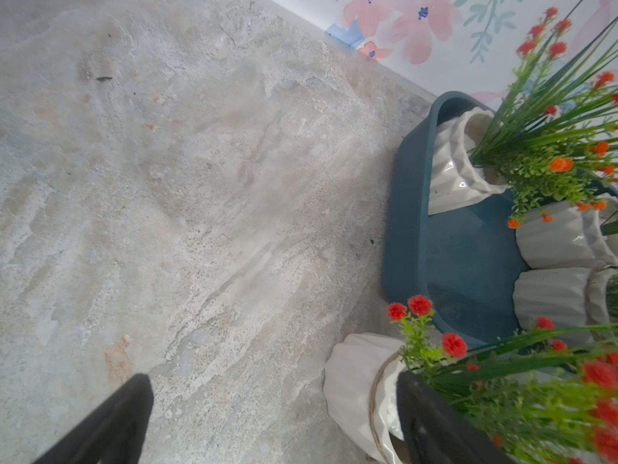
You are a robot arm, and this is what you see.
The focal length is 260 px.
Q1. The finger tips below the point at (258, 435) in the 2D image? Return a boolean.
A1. False.

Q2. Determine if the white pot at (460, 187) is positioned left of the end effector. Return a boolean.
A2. false

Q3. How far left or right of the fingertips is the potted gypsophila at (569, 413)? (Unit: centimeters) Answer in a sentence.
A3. I need to move sideways to line up with the potted gypsophila at (569, 413), and the move is 11.9 centimeters to the right.

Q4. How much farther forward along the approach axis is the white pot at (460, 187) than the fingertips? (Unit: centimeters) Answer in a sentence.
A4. Depth-wise, along the approach, the white pot at (460, 187) lies in front of the fingers by 19.7 centimeters.

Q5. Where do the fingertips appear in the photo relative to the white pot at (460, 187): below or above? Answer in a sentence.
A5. In the photo, the fingertips are below the white pot at (460, 187).

